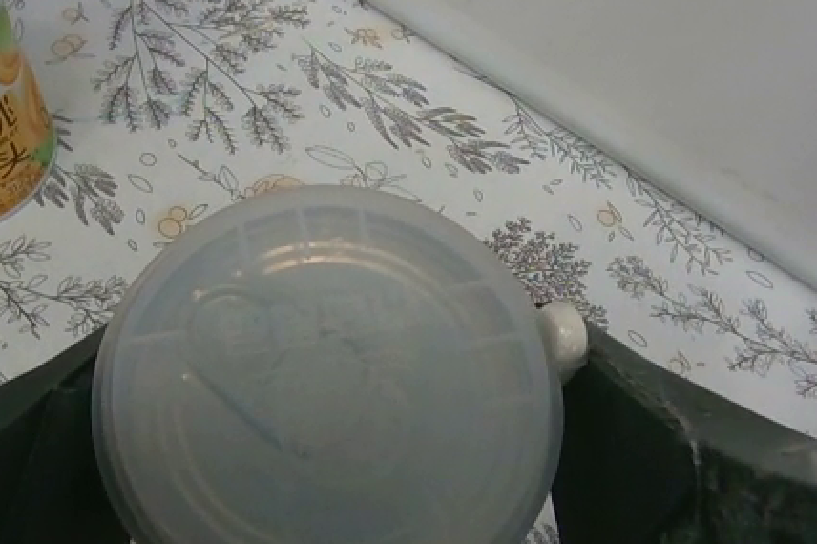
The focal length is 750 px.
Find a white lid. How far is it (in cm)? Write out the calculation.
Pixel: (331, 396)
Opposite edges: (107, 486), (539, 338)
Span in the image = sqrt((539 - 107)**2 + (486 - 338)**2) = 457 px
True span ~ 6.1 cm
Depth = focal length * true span / span in the image = 750 * 6.1 / 457 = 10.0 cm
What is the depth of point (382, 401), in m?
0.097
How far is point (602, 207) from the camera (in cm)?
30.3
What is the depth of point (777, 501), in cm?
6.2
